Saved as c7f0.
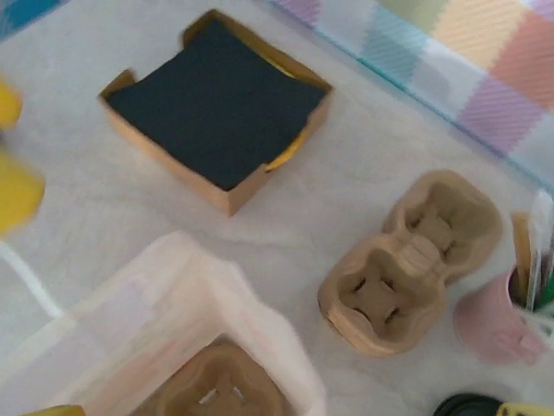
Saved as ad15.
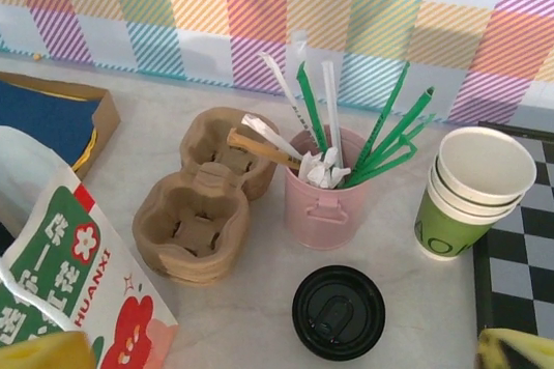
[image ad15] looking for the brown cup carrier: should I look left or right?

left

